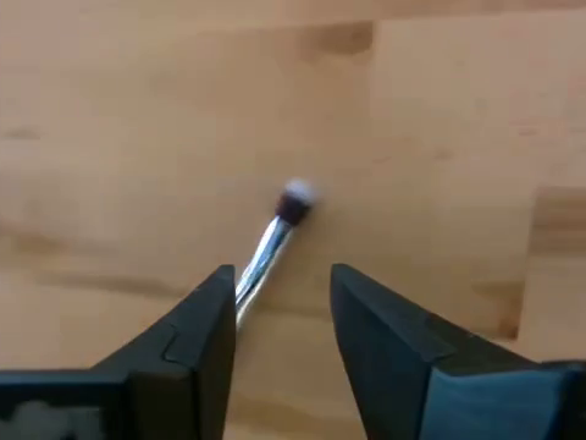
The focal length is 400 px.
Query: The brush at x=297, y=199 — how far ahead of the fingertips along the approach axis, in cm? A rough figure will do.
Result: Roughly 2 centimeters ahead of the tips.
